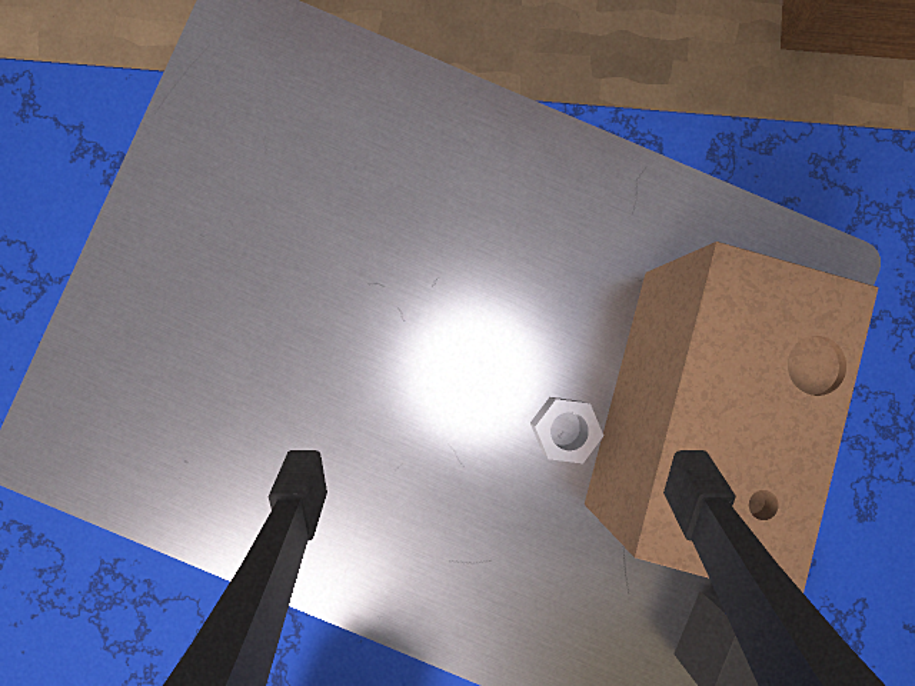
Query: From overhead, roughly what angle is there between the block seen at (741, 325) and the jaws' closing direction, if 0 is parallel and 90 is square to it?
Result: 75°.
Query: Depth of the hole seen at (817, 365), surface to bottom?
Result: 0.4 centimetres.
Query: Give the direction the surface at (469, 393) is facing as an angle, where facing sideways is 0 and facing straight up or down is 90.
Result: 90°.
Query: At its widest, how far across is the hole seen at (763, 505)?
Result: 1.3 centimetres.
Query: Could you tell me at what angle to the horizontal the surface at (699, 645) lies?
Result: 90°.
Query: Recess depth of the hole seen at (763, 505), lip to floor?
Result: 0.9 centimetres.
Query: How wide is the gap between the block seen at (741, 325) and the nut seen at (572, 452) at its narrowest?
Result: 0.5 centimetres.
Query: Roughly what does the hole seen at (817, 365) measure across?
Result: 2.5 centimetres.
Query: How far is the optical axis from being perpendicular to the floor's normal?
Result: 88°.
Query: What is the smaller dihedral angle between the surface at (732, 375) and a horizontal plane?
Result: 0°.
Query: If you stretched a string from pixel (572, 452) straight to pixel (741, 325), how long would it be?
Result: 10.4 centimetres.
